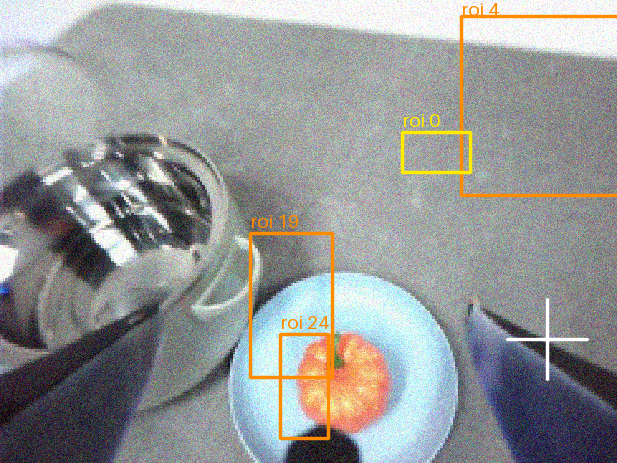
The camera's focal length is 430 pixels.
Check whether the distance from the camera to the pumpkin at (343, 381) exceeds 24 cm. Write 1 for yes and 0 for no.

1

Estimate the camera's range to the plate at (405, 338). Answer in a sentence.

The plate at (405, 338) lies at roughly 41.4 cm from the camera.

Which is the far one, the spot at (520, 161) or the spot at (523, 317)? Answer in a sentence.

Of the spot at (520, 161) and the spot at (523, 317), the more distant from the viewpoint is the spot at (520, 161).

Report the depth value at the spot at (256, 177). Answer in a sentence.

The spot at (256, 177) lies at roughly 56.9 cm from the camera.

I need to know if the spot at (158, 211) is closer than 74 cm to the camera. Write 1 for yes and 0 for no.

1

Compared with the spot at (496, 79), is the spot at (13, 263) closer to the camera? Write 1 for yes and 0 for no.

1

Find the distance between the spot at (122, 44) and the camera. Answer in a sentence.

As far as I can tell, the spot at (122, 44) is 80.8 cm from the camera.

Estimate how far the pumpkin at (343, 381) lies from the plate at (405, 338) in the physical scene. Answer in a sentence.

In the real scene, the plate at (405, 338) and the pumpkin at (343, 381) are separated by 9.5 cm, point to point.

